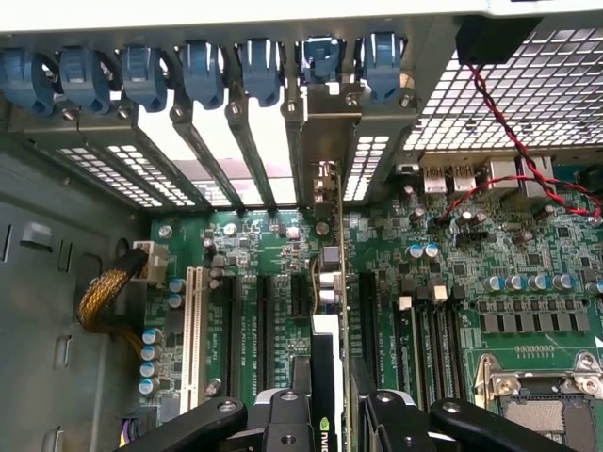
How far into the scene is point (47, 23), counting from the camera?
About 9.5 cm
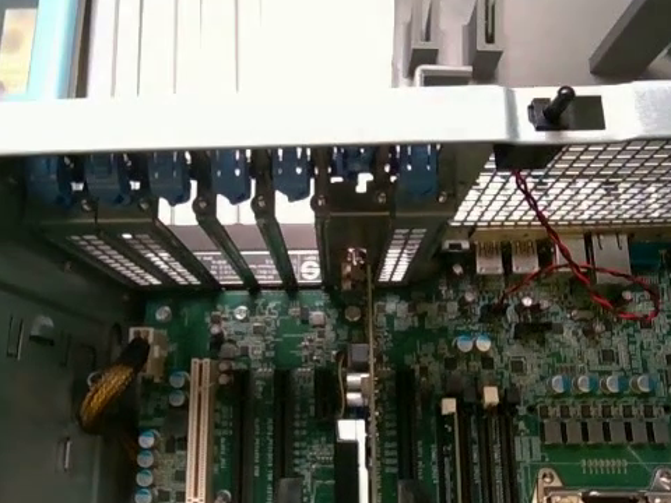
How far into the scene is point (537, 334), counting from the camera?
About 28.3 cm
